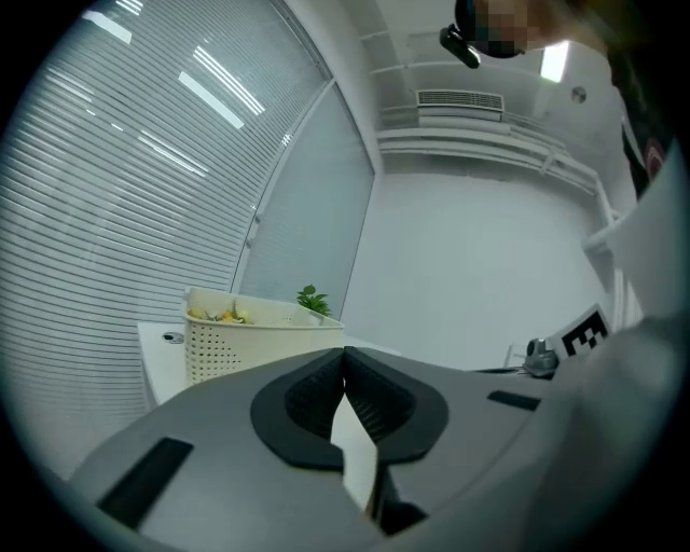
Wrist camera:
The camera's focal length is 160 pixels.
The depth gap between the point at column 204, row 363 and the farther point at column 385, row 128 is 145 cm.
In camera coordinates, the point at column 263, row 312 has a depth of 47 cm.
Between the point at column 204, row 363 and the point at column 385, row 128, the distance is 255 cm.
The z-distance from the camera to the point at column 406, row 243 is 155 cm.
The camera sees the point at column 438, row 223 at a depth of 151 cm.
